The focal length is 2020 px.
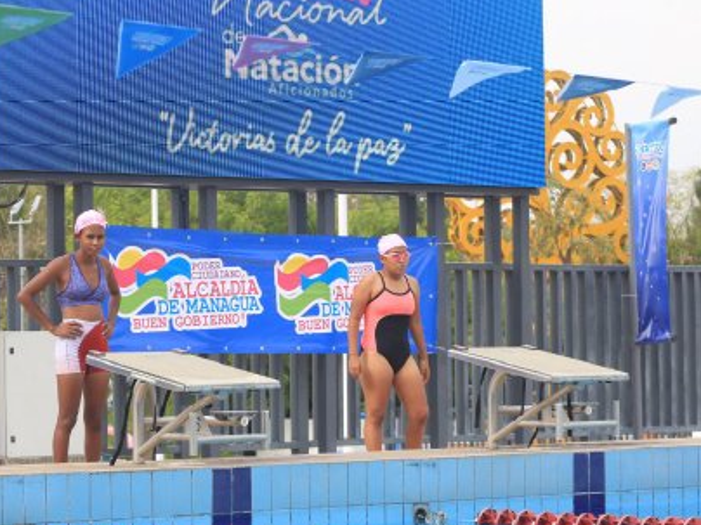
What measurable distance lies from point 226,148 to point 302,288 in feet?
4.31

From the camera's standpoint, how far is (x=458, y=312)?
1796 cm

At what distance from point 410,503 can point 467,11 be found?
622 cm

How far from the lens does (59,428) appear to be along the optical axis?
512 inches

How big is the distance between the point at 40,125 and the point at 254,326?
2415 mm

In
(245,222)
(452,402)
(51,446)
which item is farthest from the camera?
(245,222)

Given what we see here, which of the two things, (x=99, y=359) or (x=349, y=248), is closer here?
(x=99, y=359)

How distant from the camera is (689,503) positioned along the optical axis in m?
14.4

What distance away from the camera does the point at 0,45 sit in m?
14.8

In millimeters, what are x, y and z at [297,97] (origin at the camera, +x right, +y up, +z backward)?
(-434, 1353, -16572)

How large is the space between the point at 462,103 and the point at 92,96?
370cm

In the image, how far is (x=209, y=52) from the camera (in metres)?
16.1

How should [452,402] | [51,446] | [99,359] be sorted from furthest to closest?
[452,402] → [51,446] → [99,359]

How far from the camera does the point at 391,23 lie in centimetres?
1716

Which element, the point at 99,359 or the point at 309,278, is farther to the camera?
the point at 309,278

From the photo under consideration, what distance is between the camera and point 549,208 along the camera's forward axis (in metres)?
50.9

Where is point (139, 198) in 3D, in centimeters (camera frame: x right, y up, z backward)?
(-585, 178, -5590)

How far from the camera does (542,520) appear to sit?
12252mm

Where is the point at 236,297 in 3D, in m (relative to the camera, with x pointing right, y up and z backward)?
(-0.90, -0.28, -16.00)

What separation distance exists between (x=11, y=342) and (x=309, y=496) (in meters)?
3.42

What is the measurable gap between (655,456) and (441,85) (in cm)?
443

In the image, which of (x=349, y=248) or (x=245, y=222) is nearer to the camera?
(x=349, y=248)

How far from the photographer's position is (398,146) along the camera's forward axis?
56.4ft
